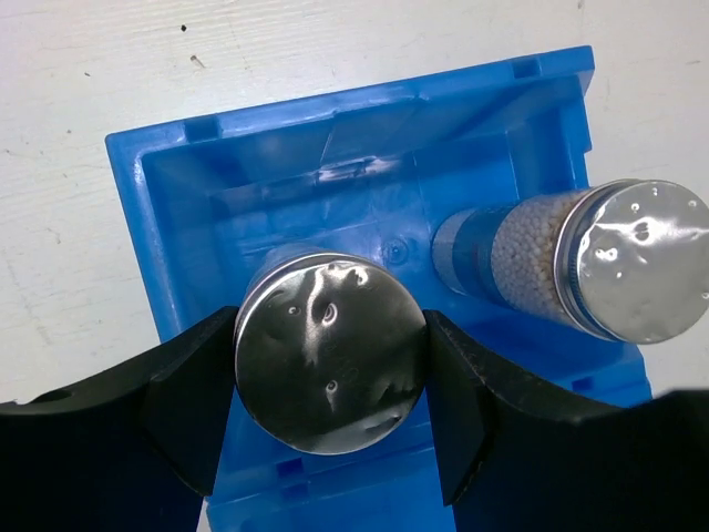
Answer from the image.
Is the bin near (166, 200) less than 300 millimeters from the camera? Yes
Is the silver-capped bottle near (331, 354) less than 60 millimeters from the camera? No
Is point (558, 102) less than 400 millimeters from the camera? Yes
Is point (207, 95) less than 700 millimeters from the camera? Yes
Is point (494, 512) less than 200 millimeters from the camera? Yes
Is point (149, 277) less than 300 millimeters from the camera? Yes
